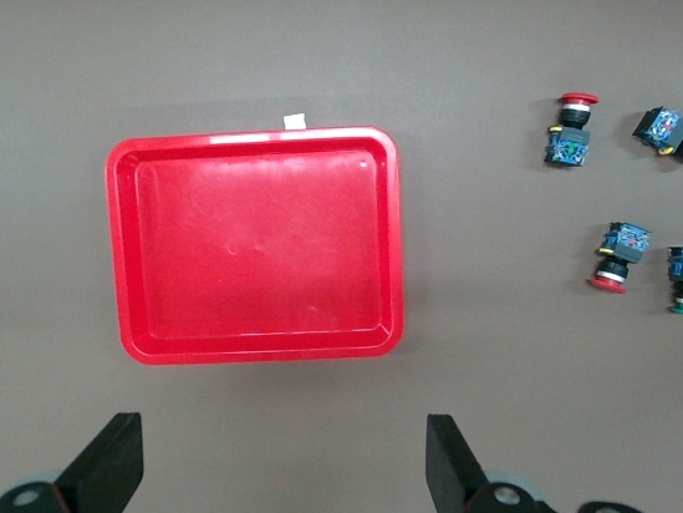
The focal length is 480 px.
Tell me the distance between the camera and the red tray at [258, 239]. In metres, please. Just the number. 0.577
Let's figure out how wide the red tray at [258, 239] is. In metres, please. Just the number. 0.330
